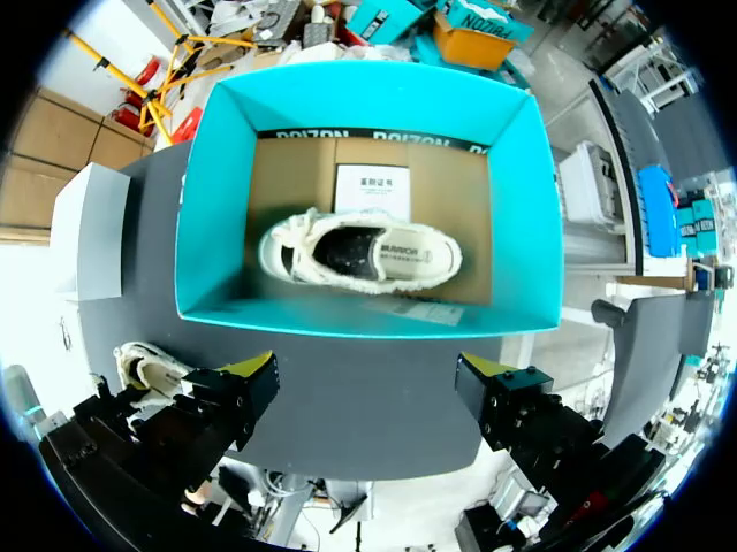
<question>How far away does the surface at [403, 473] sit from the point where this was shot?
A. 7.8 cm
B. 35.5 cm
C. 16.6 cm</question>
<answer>B</answer>
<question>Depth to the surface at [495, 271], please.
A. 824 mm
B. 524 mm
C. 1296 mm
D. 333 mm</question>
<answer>D</answer>
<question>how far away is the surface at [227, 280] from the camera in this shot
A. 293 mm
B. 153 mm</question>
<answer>A</answer>
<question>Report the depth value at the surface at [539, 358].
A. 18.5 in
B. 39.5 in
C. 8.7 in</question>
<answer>A</answer>
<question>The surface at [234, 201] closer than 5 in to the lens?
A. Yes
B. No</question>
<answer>B</answer>
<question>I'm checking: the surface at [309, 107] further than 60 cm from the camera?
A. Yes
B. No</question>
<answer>B</answer>
